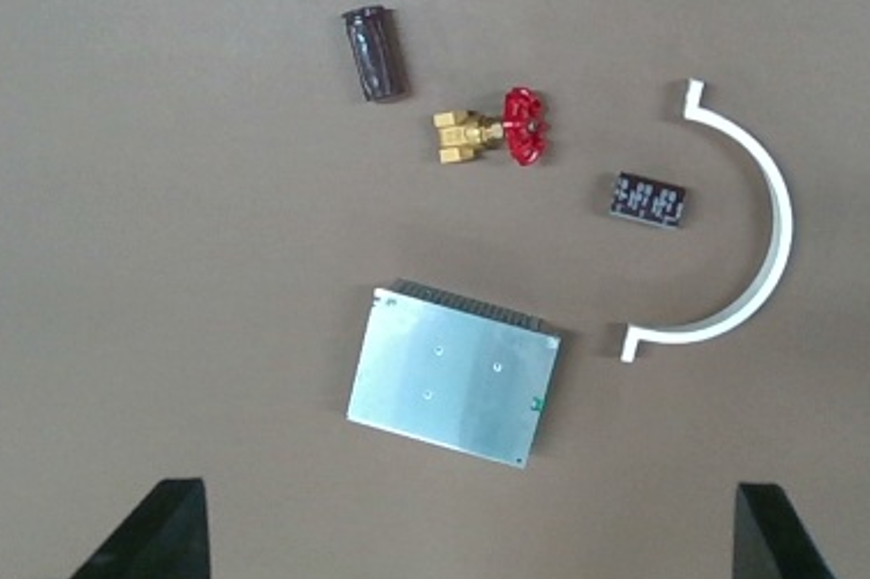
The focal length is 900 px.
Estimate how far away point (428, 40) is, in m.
0.619
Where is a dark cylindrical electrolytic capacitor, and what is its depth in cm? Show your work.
Pixel: (368, 24)
Endpoints: (364, 7), (388, 101)
Span in the image = √((388 - 364)² + (101 - 7)²) = 97 px
Physical span ≈ 6.4 cm
Depth = focal length · physical span / span in the image = 900 · 6.4 / 97 = 59.4 cm
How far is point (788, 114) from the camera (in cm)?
60.7
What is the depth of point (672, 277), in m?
0.629
